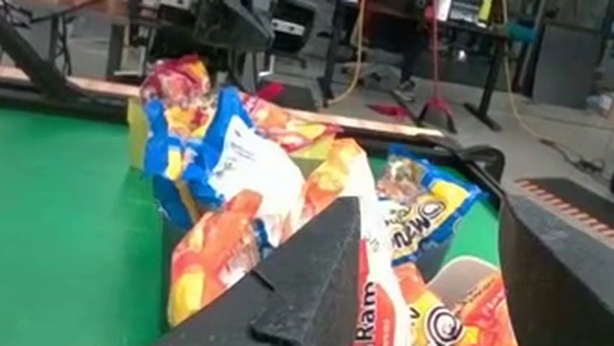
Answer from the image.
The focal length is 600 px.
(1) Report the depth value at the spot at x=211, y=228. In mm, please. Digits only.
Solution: 284
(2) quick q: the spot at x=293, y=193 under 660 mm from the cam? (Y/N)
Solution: Y
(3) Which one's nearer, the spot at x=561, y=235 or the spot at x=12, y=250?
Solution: spot at x=561, y=235
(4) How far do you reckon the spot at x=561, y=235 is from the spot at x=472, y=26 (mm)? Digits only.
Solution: 4470
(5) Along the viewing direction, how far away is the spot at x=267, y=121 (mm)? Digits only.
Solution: 608
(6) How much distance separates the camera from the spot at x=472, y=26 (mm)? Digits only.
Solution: 4261
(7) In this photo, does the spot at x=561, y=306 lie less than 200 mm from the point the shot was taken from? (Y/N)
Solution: Y
